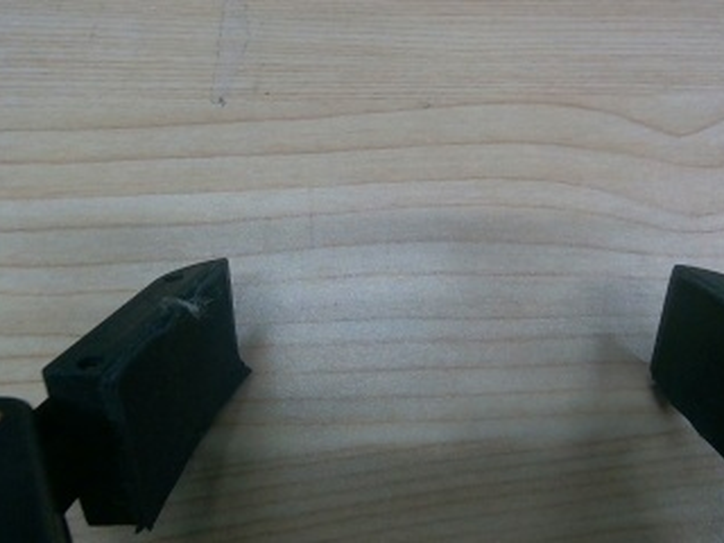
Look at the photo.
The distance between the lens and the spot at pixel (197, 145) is 5.1 inches.
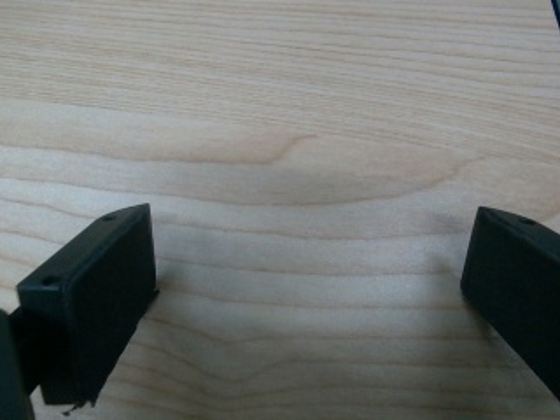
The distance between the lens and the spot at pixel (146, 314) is 3.8 inches.
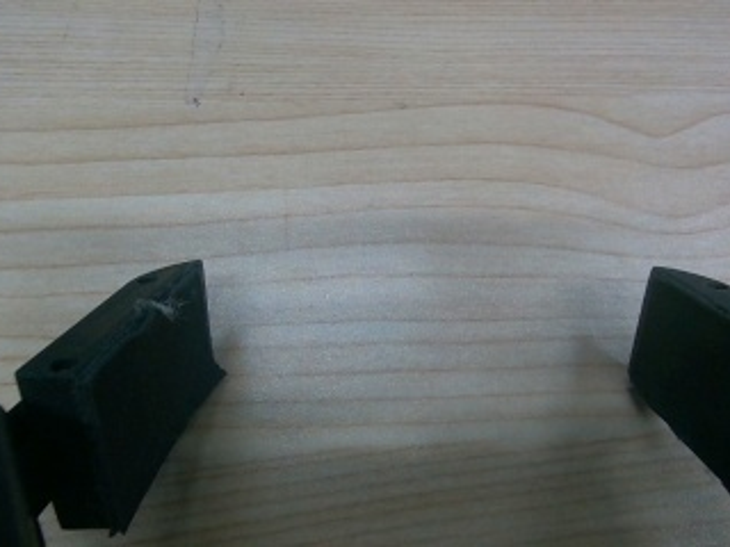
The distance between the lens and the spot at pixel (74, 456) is 2.3 inches.
